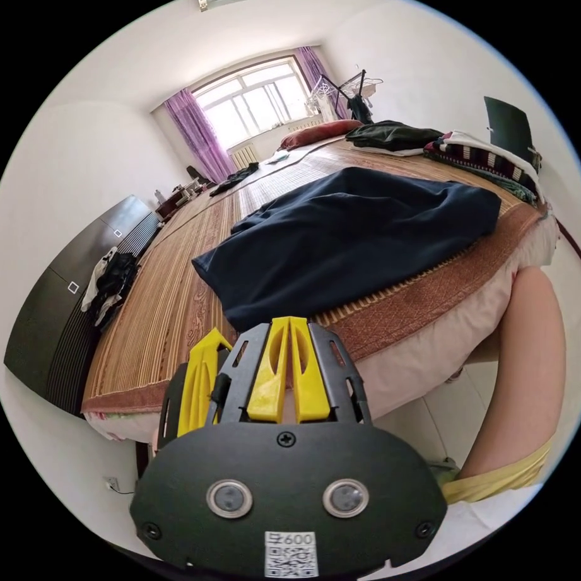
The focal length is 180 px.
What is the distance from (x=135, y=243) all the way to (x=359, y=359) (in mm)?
2483

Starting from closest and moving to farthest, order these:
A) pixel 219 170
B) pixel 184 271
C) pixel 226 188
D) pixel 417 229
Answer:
pixel 417 229
pixel 184 271
pixel 226 188
pixel 219 170

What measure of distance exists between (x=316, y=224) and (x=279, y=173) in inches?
37.62

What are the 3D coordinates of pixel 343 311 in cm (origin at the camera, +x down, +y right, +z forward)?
(3.7, 9.3, 30.5)

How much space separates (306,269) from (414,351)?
25.1cm

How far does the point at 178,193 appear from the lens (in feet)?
7.477

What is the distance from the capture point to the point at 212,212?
1.071m

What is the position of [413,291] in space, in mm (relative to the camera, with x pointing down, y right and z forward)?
(0, 215, 270)

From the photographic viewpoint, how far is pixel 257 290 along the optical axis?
380 mm

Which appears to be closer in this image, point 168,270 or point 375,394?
point 375,394

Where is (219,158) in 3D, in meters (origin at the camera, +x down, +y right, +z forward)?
(-3.445, -1.826, 3.714)

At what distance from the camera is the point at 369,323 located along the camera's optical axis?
0.888 feet

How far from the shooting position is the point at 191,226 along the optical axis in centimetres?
108.8

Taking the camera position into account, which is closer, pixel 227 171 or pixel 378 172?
pixel 378 172

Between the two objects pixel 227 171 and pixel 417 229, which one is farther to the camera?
pixel 227 171

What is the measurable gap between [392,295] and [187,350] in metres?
0.474

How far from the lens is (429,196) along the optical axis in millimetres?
309

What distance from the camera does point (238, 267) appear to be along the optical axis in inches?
17.12

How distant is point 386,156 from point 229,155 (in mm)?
4836

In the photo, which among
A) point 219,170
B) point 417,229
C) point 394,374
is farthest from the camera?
point 219,170

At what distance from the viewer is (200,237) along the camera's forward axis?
33.63 inches

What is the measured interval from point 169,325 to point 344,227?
0.574m

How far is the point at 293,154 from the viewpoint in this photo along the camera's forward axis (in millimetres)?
1339
